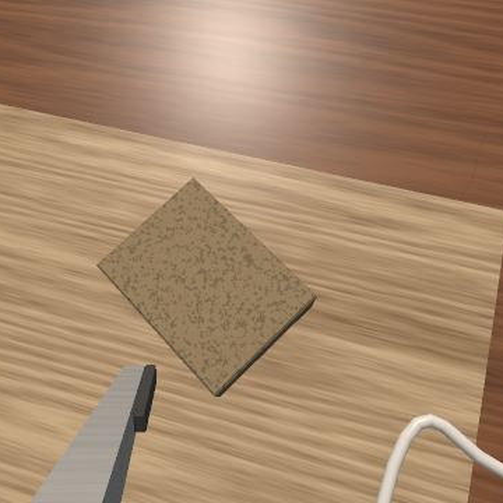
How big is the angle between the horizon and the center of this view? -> 74 deg
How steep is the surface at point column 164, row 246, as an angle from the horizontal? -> 0 deg
